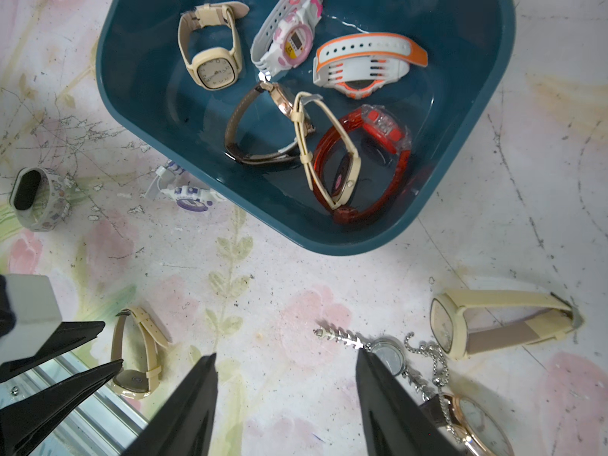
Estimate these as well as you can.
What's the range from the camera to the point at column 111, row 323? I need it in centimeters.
25 cm, roughly.
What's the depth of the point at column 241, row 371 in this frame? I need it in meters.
Around 0.23 m.
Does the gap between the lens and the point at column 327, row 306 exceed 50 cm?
no
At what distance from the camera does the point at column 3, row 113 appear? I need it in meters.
The camera is 0.28 m from the point at column 3, row 113.
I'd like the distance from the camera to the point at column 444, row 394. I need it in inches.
7 in from the camera.
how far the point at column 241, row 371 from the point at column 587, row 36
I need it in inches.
About 13 in, straight-line.
